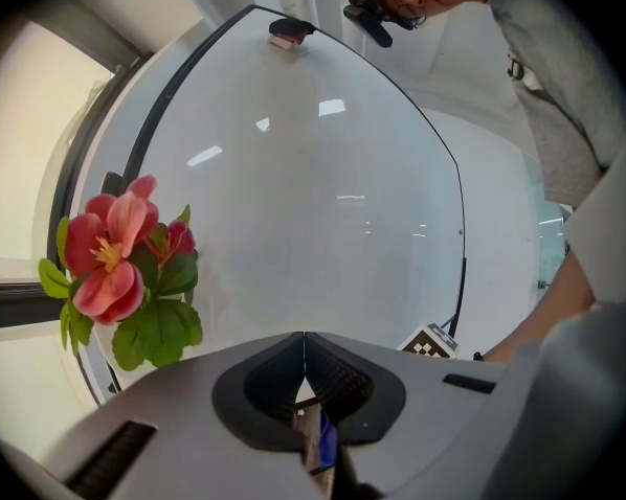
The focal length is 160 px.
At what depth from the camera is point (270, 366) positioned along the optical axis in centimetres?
6.5

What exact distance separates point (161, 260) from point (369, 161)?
12.56 inches

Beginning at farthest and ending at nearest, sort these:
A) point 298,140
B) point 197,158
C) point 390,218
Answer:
1. point 390,218
2. point 298,140
3. point 197,158

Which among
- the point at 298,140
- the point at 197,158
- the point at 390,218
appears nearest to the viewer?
the point at 197,158

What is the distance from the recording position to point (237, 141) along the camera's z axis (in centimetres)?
16.1

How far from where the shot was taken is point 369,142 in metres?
0.264

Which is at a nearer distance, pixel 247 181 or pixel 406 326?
pixel 247 181

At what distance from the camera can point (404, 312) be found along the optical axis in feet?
1.136

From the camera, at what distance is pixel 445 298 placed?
20.66 inches

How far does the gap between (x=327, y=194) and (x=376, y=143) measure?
178 millimetres

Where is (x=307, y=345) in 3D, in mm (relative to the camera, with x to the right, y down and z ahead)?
(-4, 62, 92)

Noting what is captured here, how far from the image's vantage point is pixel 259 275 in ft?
0.596

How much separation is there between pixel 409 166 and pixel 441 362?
1.403 feet

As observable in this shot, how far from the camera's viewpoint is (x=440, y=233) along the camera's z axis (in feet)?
1.464

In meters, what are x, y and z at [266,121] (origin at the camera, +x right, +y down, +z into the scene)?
(-0.061, -0.174, 0.175)

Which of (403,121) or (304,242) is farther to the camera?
(403,121)

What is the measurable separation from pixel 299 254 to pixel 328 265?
0.156 ft

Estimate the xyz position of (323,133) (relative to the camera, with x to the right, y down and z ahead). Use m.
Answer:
(0.018, -0.183, 0.216)

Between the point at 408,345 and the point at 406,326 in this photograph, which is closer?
the point at 408,345

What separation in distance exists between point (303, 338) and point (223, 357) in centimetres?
5.0

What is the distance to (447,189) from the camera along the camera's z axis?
49.9cm

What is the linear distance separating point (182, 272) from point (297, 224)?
14.5 cm

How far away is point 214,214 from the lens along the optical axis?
155 mm
